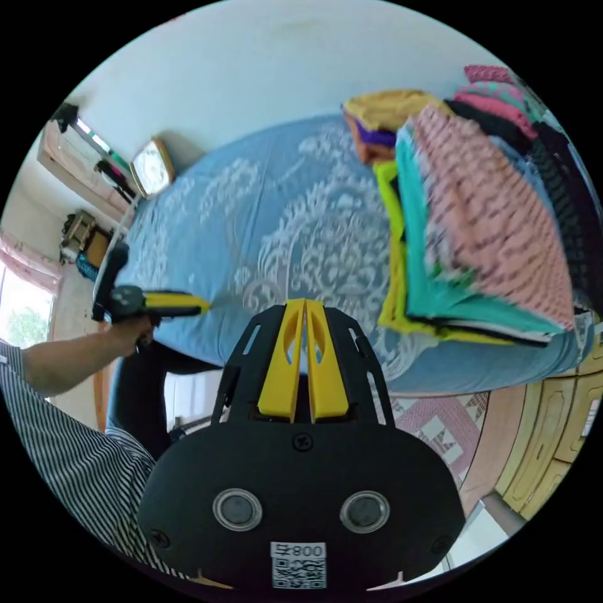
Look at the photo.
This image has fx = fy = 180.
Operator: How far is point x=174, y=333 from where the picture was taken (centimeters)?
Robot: ~43.3 cm
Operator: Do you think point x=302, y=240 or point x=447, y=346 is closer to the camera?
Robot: Point x=447, y=346
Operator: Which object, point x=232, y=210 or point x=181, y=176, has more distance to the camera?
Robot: Point x=181, y=176
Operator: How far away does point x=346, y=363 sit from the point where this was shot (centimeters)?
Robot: ~7.5 cm
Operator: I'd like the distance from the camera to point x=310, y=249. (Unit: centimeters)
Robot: ~38.0 cm
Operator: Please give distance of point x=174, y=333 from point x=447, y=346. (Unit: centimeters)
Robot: ~66.5 cm
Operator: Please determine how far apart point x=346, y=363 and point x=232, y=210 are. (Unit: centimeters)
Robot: ~60.6 cm
